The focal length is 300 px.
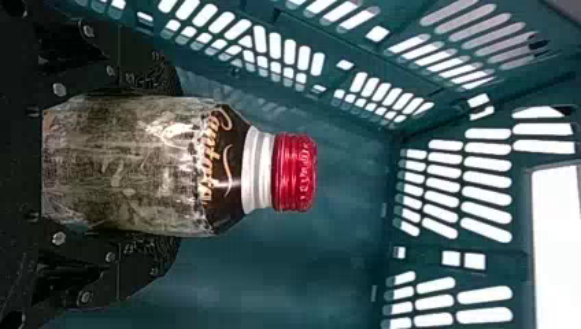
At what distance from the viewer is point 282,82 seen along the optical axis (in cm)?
30.9

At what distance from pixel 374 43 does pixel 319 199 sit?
0.167m

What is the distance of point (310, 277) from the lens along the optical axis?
0.306 m

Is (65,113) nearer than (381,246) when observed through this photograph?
Yes

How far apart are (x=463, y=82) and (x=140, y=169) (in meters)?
0.255

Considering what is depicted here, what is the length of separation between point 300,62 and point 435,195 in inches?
7.21

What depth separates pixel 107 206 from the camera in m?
0.144

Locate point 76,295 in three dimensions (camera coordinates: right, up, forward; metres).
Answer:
(-0.081, -0.050, 0.111)

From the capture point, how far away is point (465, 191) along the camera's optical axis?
0.261m

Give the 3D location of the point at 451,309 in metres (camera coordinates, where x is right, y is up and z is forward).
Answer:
(0.132, -0.120, 0.242)

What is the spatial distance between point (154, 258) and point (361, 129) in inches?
10.73

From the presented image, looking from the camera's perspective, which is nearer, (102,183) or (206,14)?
(102,183)

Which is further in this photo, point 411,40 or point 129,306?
point 129,306

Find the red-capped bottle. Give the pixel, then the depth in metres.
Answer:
[158,167], 0.139 metres

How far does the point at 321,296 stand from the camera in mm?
306

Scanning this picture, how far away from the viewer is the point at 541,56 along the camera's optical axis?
0.205m

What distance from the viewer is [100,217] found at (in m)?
0.148

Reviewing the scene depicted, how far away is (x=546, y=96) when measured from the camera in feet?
0.715
